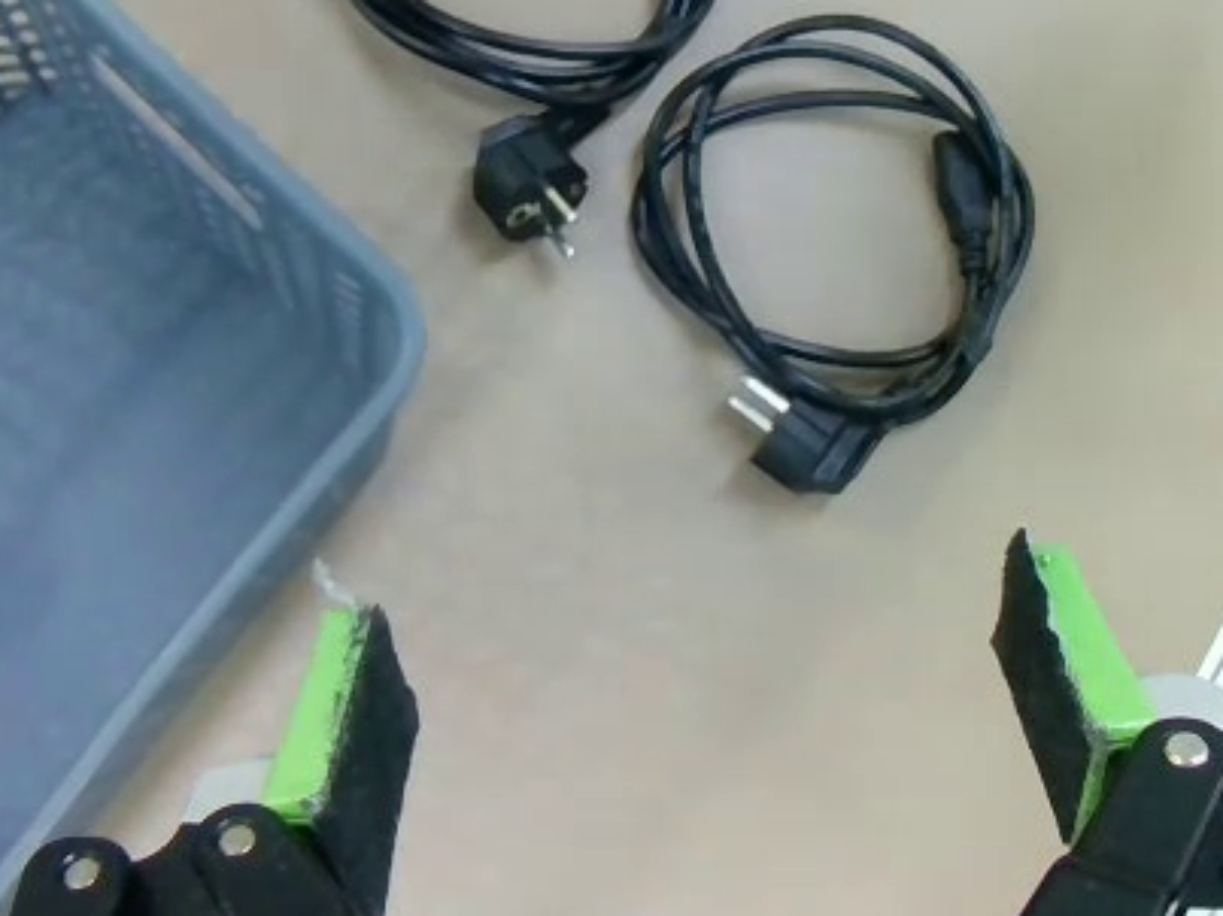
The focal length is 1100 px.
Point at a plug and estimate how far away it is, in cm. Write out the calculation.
Location: (811, 450)
Edge pixels: (780, 482), (811, 403)
Apparent size = √((811 - 780)² + (482 - 403)²) = 85 px
Physical size ≈ 2.9 cm
Depth = focal length · physical size / apparent size = 1100 · 2.9 / 85 = 37.5 cm
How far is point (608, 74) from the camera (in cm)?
40.8
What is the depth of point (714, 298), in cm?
39.8
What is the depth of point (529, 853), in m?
0.34
